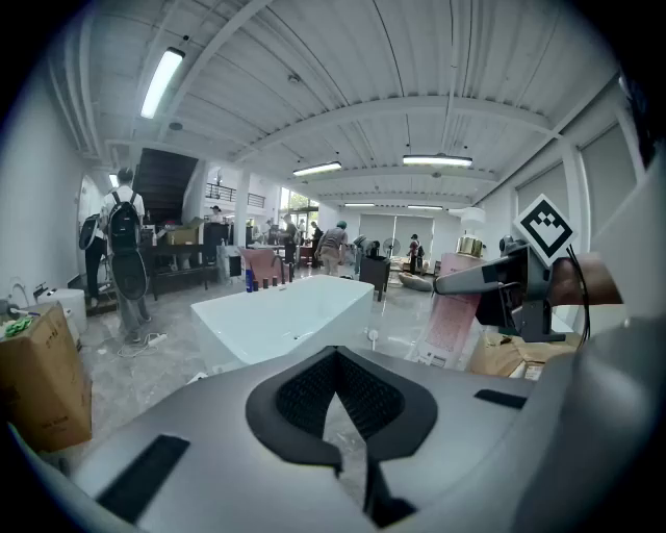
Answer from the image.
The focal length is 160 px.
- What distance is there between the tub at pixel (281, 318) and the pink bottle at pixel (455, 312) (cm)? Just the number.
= 140
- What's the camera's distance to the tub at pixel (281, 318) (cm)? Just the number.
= 136
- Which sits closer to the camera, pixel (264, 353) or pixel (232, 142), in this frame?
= pixel (264, 353)
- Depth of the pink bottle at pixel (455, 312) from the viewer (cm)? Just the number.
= 17
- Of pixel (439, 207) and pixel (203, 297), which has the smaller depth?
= pixel (203, 297)
